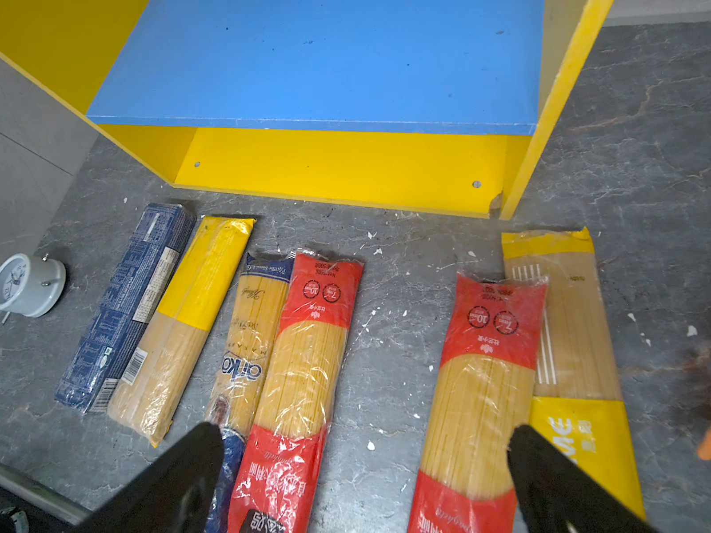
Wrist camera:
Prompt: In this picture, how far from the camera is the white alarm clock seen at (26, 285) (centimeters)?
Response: 44.3 centimeters

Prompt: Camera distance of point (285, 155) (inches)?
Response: 17.6 inches

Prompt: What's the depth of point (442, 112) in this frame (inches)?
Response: 9.6 inches

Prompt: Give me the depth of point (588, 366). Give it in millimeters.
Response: 259 millimeters

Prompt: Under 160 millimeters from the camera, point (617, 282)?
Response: No

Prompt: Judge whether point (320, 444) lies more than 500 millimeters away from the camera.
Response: No

